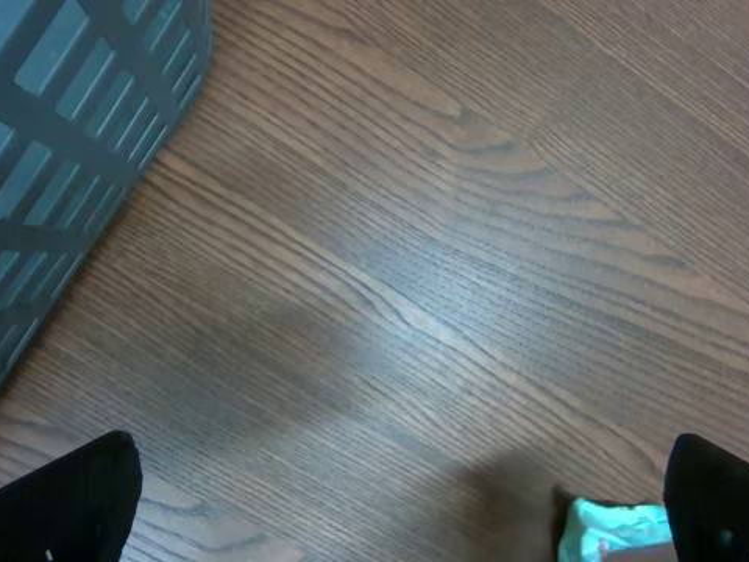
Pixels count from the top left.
The remaining forward travel before the fingers are even with the pack at (x=614, y=528) is 152 millimetres.
For alignment with the pack at (x=614, y=528), the direction of travel is right.
For the arm to point straight at the pack at (x=614, y=528), its up/down shift in the gripper's own frame is 214 millimetres down.
